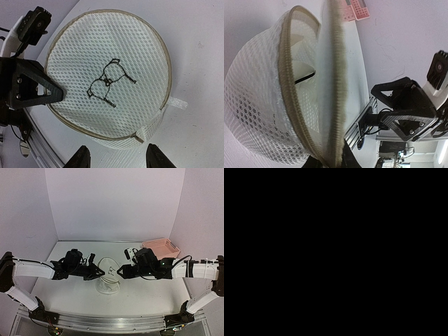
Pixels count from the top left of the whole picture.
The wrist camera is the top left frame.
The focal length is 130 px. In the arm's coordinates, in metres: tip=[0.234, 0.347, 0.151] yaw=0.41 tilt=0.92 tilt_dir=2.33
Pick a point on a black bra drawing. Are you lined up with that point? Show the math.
Black bra drawing: pixel (109, 82)
Where the gripper would land if lowered vertically: (152, 141)
Offset right in the picture ≈ -0.025 m
Offset up in the picture ≈ 0.076 m
Picture right, in the arm's axes = (cos(yaw), sin(yaw)) = (cos(0.41), sin(0.41)) = (0.917, 0.399)
Picture up, in the arm's axes = (-sin(yaw), cos(yaw)) = (-0.399, 0.917)
Move = offset right × picture right + offset up × picture up = -0.025 × (0.917, 0.399) + 0.076 × (-0.399, 0.917) = (-0.053, 0.060) m
New position = tip + move = (0.234, 0.347) + (-0.053, 0.060) = (0.181, 0.407) m
Length of the move = √((-0.053)² + 0.060²) = 0.080 m
Lined up (within 0.02 m)? 0.080 ≥ 0.02, so no
